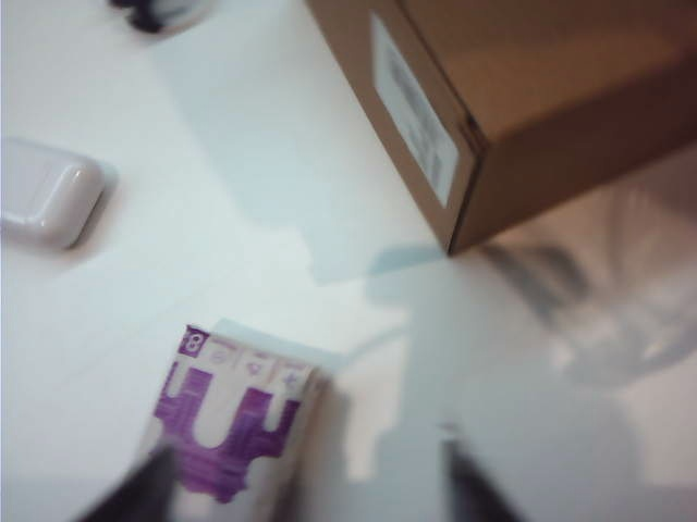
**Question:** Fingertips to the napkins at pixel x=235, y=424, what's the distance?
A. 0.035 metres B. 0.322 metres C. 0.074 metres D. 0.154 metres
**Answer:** C

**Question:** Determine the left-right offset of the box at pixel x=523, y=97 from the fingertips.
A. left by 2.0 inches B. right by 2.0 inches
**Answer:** B

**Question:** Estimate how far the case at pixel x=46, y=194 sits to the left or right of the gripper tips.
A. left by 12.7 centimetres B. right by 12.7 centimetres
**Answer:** A

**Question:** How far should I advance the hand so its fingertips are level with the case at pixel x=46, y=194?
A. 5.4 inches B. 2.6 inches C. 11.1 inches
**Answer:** A

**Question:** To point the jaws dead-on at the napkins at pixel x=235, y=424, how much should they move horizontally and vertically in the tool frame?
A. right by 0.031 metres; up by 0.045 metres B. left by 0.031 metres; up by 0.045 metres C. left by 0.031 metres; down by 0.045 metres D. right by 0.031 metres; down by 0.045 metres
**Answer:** C

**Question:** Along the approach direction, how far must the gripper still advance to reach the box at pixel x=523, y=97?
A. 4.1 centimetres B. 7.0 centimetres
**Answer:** B

